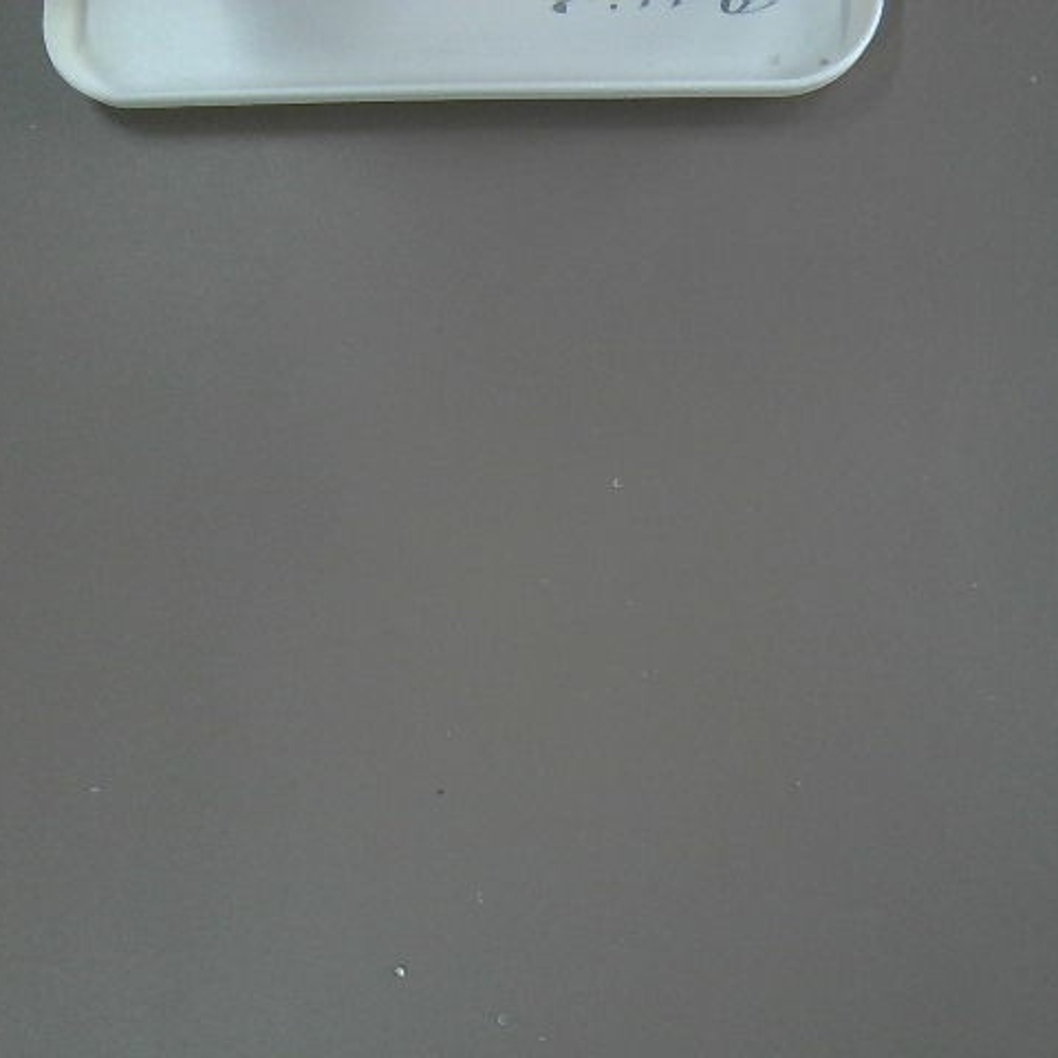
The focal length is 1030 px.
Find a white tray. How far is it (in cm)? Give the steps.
Location: (131, 54)
Endpoints: (51, 52), (858, 52)
Size in pixels = 858 − 51 = 807 px
True size ≈ 29.8 cm
Depth = focal length × true size / size in pixels = 1030 × 29.8 / 807 = 38.0 cm
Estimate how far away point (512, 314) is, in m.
0.37
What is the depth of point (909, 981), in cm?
33.4
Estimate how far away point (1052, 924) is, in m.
0.33
